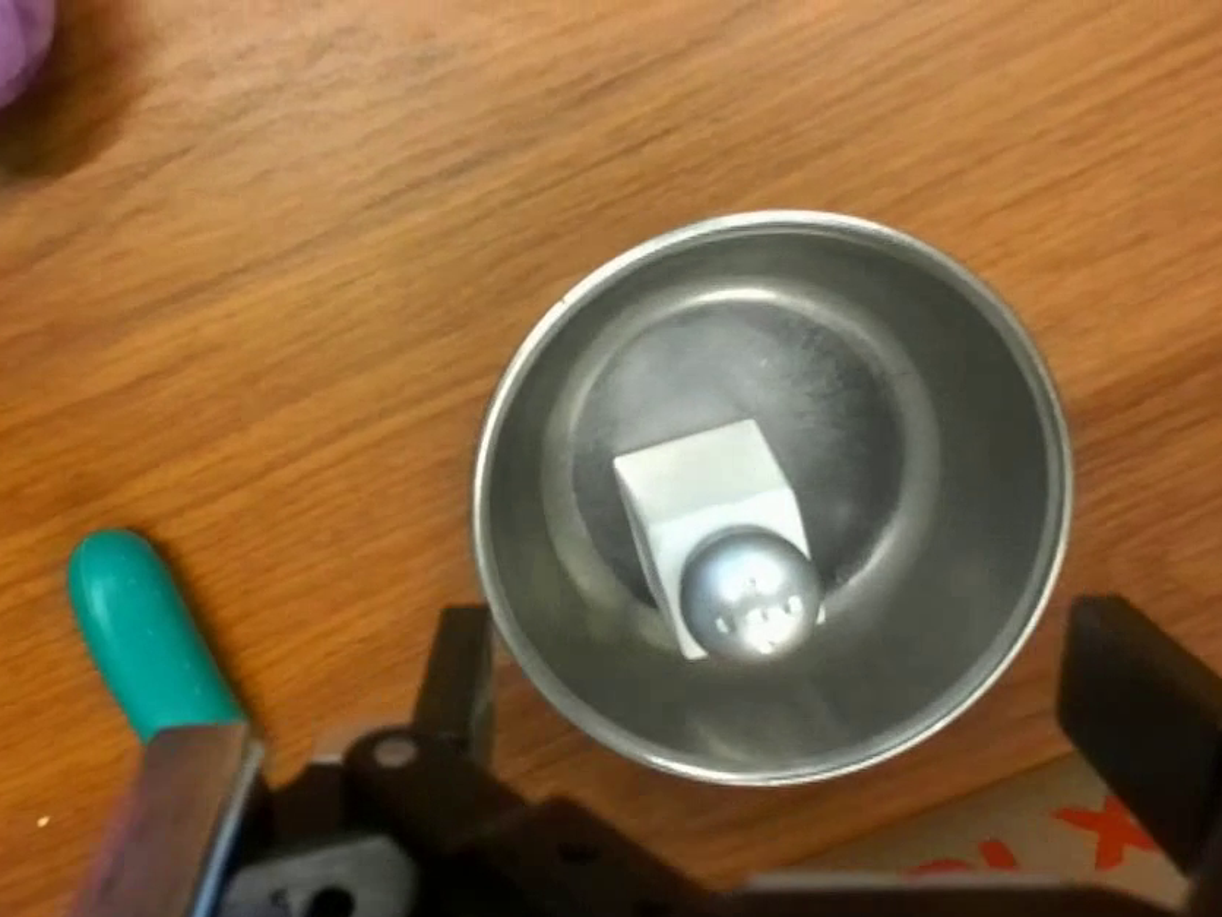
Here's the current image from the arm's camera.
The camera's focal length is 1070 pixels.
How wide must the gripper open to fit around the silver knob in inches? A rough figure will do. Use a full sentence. A grasp on the silver knob requires a jaw opening of about 1 in.
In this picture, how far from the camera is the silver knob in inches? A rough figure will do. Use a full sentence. The camera is separated from the silver knob by 9 in.
